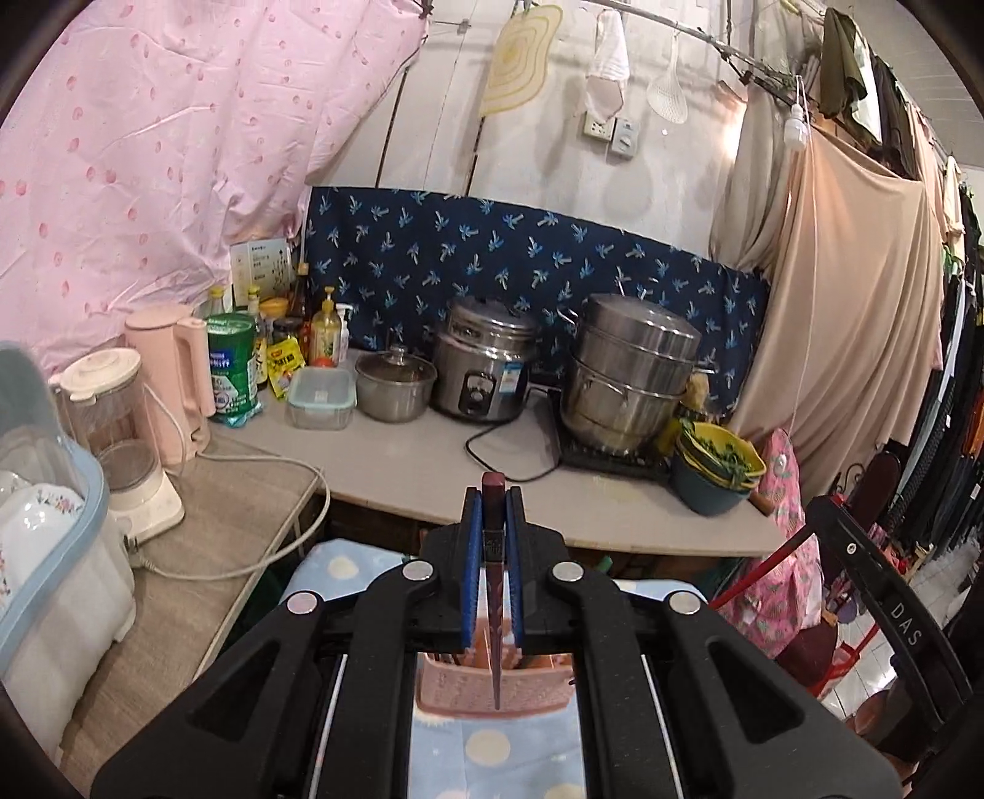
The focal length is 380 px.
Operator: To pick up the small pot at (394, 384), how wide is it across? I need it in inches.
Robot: Somewhere near 6.8 in.
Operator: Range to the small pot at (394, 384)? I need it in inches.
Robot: 30.6 in from the camera.
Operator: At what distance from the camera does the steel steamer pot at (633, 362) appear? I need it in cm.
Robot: About 71.5 cm.
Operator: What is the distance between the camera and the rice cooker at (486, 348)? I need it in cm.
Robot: The camera is 81.2 cm from the rice cooker at (486, 348).
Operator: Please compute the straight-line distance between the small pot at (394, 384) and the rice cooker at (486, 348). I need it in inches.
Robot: Around 8.4 in.
